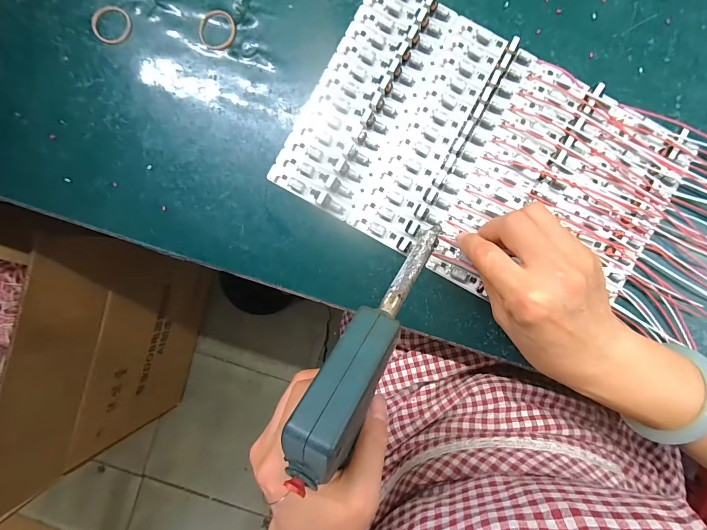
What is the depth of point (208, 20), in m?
0.282
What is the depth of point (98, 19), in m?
0.286
